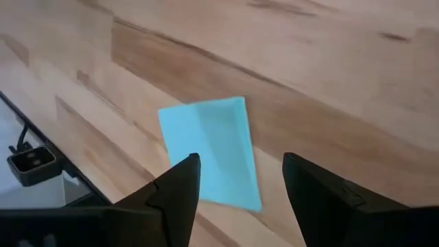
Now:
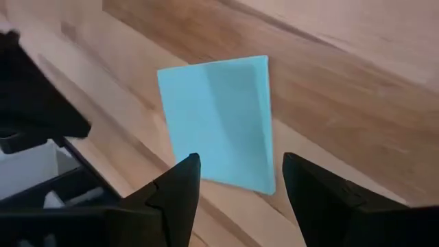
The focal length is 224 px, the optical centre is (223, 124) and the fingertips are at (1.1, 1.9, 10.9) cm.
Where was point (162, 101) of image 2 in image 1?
[162, 133]
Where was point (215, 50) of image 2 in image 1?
[204, 93]
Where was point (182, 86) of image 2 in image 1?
[179, 121]
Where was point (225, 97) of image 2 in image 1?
[214, 129]
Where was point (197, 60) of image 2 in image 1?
[190, 101]
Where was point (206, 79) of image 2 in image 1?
[198, 116]
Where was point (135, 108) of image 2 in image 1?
[141, 140]
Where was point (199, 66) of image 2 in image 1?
[192, 105]
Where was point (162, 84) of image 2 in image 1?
[162, 120]
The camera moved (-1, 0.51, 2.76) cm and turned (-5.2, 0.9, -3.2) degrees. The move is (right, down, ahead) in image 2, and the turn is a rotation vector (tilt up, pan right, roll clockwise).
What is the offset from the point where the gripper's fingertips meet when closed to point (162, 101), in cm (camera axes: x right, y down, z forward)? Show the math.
Match in image 1: (162, 133)
Lens distortion: small
With the camera's turn undone = (162, 133) rotated by (5.2, -0.9, 3.2) degrees = (158, 109)
Disparity in y = 109 - 101 = 8 px, too small to triangulate
Depth ≈ 16.6 cm
Right of the camera = (x - centre x) × depth / focal length = (162 - 223) × 16.6 / 224 = -4.5 cm
Down from the camera = (y - centre y) × depth / focal length = (101 - 124) × 16.6 / 224 = -1.7 cm
Offset = (right, down, depth) - fingertips = (-4.5, -1.7, 16.6) - (1.1, 1.9, 10.9) = (-5.6, -3.6, 5.7) cm
Would closing now pinch that exact spot? no
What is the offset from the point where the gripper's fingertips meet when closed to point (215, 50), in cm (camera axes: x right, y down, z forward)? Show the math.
Match in image 1: (204, 93)
Lens distortion: small
With the camera's turn undone = (204, 93) rotated by (5.2, -0.9, 3.2) degrees = (202, 71)
Disparity in y = 71 - 50 = 21 px
Pixels from centre = 71 - 124 = -53 px
Depth = (focal length × move down - pixels from centre × move ahead) / disparity = (224 × 0.51 - (-53) × 2.76) / 21 = (114.24 - (-146.28)) / 21 = 260.52 / 21 = 12.4 cm
Right of the camera = (x - centre x) × depth / focal length = (215 - 223) × 12.4 / 224 = -0.4 cm
Down from the camera = (y - centre y) × depth / focal length = (50 - 124) × 12.4 / 224 = -4.1 cm
Offset = (right, down, depth) - fingertips = (-0.4, -4.1, 12.4) - (1.1, 1.9, 10.9) = (-1.5, -6.0, 1.5) cm
Would closing now pinch that exact spot? no
